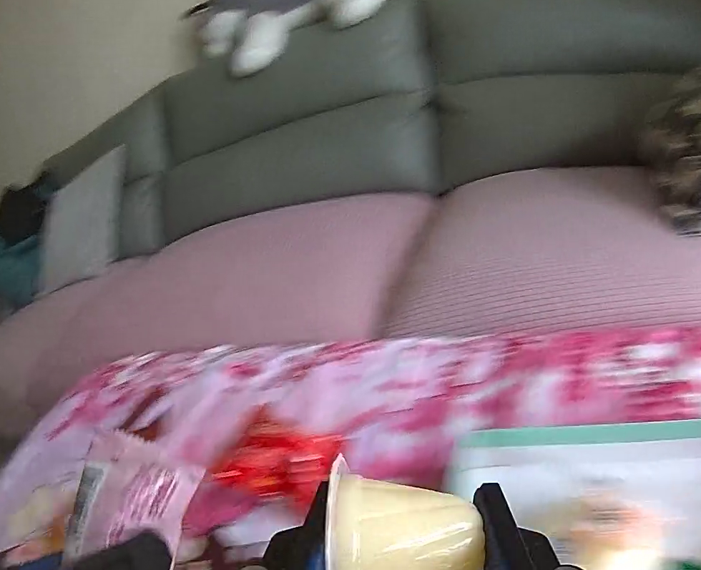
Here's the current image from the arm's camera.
What is the distance between the camera and the pale yellow jelly cup @ (404, 550)? Use centimeters.
8.5

Not the pixel distance, the real one: how far is the spot at (448, 28) from the pale yellow jelly cup @ (404, 550)? Use centimeters.
105.7

Camera distance of the spot at (575, 279)? Use centimeters.
39.3

Checking: how far is the spot at (151, 151) from my camera right now? Use centimeters.
121.8

Tell me which of the spot at (448, 28) and the spot at (392, 475) sits nearer to the lens.
spot at (392, 475)

In this picture, how far from the camera is the spot at (156, 556)? Use centimeters.
12.5

